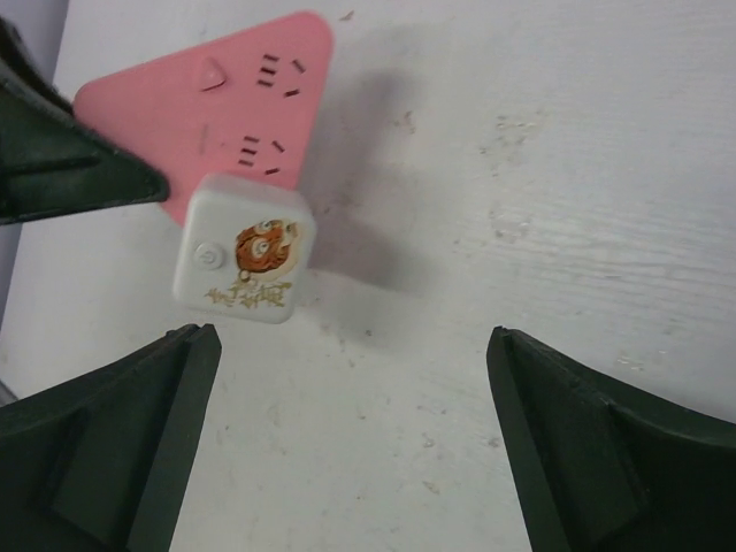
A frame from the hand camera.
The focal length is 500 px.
Q1. Guess how far the surface at column 60, row 457 is from the lens. Give it in millimetres. Digits only.
A1. 72

Q2. How far off is the surface at column 370, row 405 from whoever took this picture? Give it in millimetres. Digits only.
A2. 296

Q3. Report the depth value at the surface at column 627, row 219. Give it in millimetres. Digits only.
A3. 228

Q4. Tell me the distance from the viewpoint to the surface at column 639, row 358. Give it in millimetres. Digits only.
A4. 220

Q5. Checking: how far is the surface at column 639, row 358 from the surface at column 627, row 219? Give it in millimetres. Digits only.
A5. 63

Q6. Could you check if the surface at column 252, row 177 is closer to the camera than 500 millimetres?
A6. Yep

Q7. Please report the distance between the lens and the surface at column 526, row 193. Give it in millimetres. Digits only.
A7. 255

